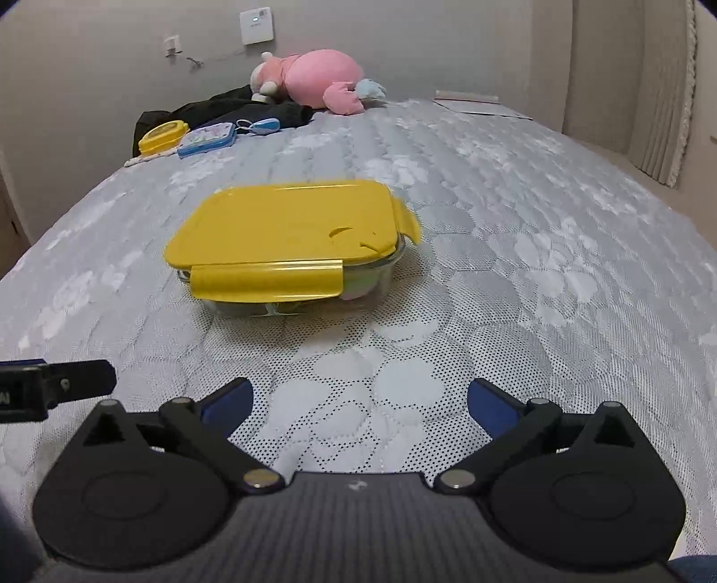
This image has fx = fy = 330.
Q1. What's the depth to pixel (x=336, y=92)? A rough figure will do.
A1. 88 cm

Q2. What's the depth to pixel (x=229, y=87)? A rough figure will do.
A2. 112 cm

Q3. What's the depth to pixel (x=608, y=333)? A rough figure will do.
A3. 24 cm

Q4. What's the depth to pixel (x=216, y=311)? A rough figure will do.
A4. 28 cm

